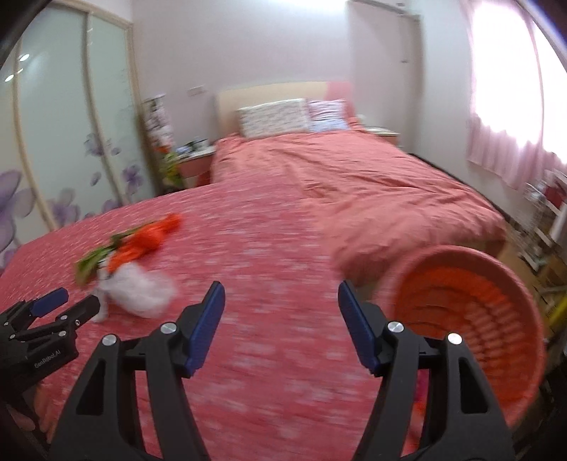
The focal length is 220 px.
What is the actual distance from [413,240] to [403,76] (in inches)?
109.10

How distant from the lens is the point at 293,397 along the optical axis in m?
0.135

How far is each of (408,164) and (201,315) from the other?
4.891ft

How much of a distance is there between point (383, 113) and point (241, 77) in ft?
5.918

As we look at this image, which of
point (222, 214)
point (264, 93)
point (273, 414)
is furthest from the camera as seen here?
point (264, 93)

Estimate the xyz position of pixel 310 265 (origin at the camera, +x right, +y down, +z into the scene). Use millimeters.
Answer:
(33, 38, 253)

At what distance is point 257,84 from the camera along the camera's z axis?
1.939m

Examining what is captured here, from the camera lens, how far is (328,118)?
2.022 metres

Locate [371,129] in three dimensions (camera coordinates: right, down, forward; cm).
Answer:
(104.3, -119.8, 219.3)

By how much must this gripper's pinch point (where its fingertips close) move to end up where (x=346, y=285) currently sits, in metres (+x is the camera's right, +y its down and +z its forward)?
(0.031, -0.009, -0.024)

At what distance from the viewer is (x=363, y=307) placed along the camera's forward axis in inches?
3.45

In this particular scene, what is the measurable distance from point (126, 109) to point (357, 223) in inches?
91.24

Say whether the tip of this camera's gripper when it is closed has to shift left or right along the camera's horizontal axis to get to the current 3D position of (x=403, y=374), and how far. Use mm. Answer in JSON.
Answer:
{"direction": "right", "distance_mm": 36}

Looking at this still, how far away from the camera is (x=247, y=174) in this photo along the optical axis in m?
1.240

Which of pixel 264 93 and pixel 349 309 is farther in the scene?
pixel 264 93

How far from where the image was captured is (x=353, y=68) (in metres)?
1.936

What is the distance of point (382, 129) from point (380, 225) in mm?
2245

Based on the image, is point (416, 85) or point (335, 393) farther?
point (416, 85)

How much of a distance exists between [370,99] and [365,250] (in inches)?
97.03

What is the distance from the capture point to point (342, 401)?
5.00 inches

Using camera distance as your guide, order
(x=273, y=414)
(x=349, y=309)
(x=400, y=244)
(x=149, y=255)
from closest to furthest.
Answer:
(x=349, y=309)
(x=273, y=414)
(x=149, y=255)
(x=400, y=244)

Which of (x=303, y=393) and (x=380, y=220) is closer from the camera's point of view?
(x=303, y=393)

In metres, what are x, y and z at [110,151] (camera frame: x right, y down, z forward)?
(-1.431, -0.674, 1.297)

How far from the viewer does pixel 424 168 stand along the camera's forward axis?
1.145 meters

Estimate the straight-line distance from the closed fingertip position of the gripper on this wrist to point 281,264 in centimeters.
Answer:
13.0

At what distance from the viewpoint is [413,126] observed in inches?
96.32

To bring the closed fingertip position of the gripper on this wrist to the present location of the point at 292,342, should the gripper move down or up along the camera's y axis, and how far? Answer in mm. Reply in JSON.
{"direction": "down", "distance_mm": 61}
